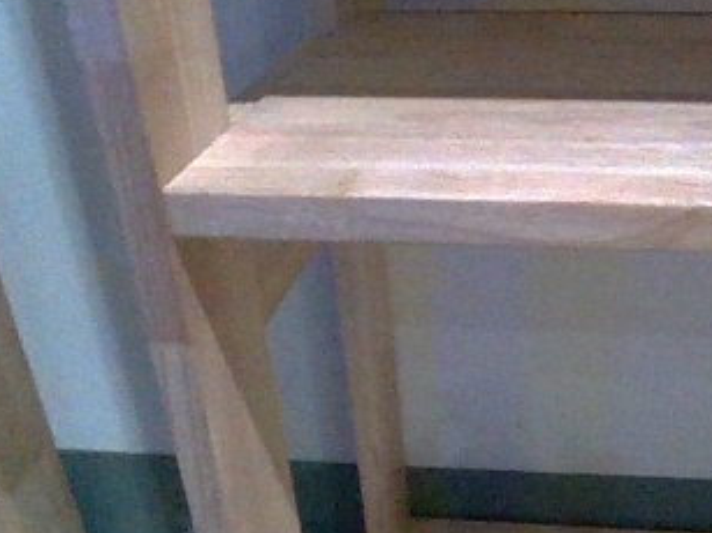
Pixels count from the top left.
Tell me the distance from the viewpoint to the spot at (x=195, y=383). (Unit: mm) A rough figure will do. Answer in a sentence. The spot at (x=195, y=383) is at a depth of 342 mm.
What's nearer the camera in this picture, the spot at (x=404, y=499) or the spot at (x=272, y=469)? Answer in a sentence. Between the spot at (x=404, y=499) and the spot at (x=272, y=469), the lens is nearest to the spot at (x=272, y=469).
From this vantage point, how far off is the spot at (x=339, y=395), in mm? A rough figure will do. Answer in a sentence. The camera sees the spot at (x=339, y=395) at a depth of 678 mm.
